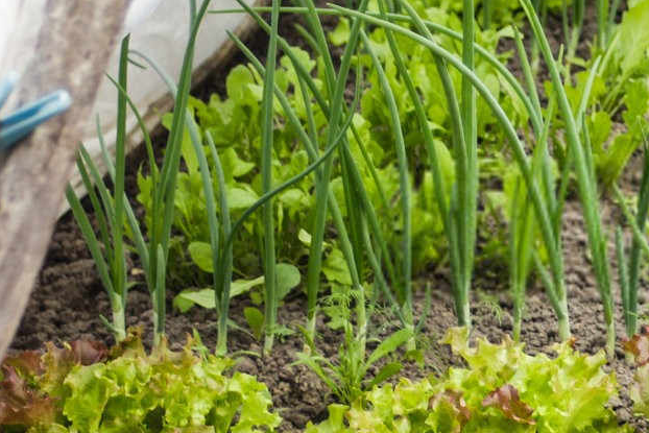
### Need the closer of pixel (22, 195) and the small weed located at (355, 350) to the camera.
Pixel (22, 195)

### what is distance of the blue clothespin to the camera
34.0 inches

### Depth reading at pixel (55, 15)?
34.8 inches

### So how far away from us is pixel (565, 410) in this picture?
51.4 inches

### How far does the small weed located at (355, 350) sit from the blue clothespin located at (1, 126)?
20.5 inches

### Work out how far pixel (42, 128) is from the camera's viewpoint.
34.2 inches

